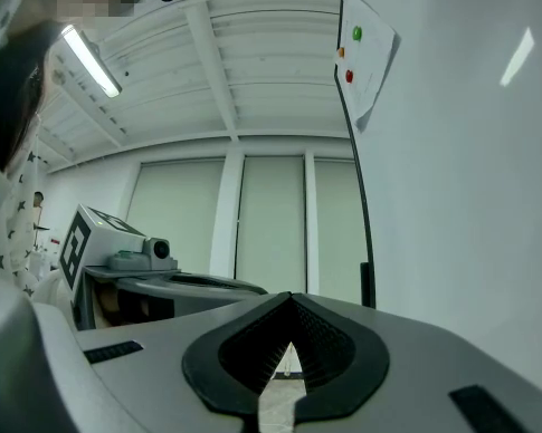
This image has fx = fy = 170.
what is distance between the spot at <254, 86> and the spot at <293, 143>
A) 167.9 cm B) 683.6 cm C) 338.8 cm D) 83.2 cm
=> D
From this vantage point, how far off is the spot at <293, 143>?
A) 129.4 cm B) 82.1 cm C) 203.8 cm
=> C
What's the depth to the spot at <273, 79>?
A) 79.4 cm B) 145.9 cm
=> B
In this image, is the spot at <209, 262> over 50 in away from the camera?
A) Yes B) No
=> A
